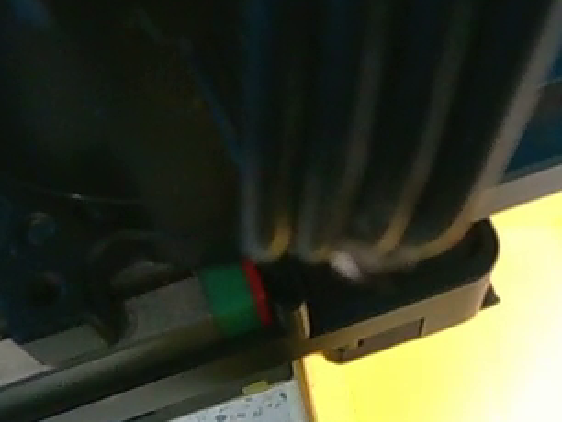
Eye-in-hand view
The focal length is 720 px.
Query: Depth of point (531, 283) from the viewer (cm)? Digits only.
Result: 23.5
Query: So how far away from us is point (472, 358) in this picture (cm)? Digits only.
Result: 23.7
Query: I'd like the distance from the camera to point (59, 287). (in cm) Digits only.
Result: 6.3
